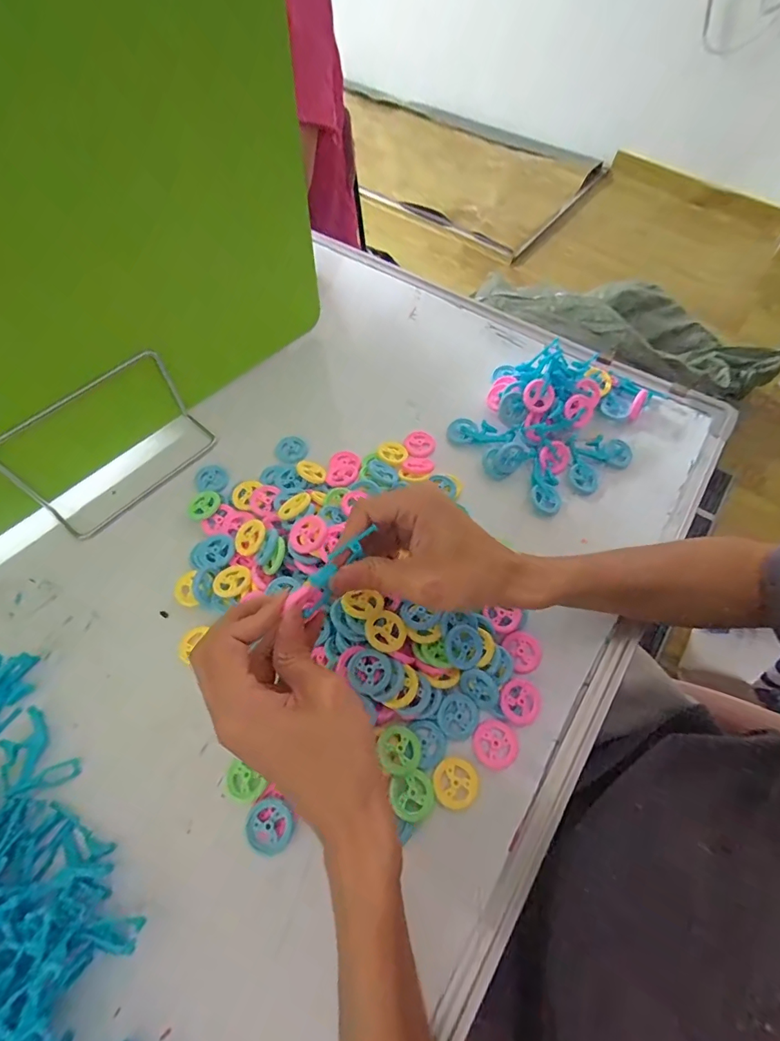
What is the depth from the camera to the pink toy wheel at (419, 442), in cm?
44.4
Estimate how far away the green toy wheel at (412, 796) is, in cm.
29.3
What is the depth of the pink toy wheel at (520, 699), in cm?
32.2
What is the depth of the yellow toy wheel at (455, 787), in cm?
30.1
